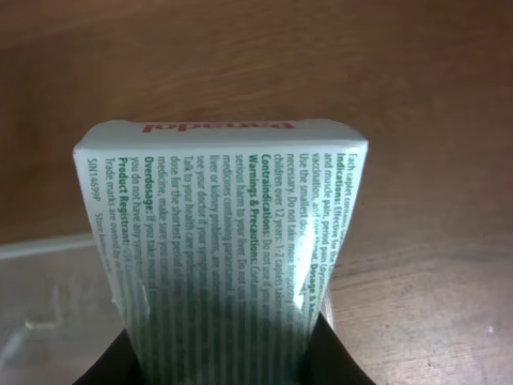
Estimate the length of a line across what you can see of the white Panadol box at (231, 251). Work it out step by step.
True size ≈ 4.3 cm
Edge pixels: (100, 252), (338, 251)
Size in the image = √((338 - 100)² + (252 - 251)²) = 238 px
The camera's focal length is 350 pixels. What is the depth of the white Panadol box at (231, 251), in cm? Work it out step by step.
Distance = focal length · true size / size in the image = 350 · 4.3 / 238 = 6.3 cm
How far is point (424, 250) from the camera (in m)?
0.294
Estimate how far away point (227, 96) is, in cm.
29.8
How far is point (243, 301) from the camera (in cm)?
6.5
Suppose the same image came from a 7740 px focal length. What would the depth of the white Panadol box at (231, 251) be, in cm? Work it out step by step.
Distance = focal length · true size / size in the image = 7740 · 4.3 / 238 = 139.8 cm
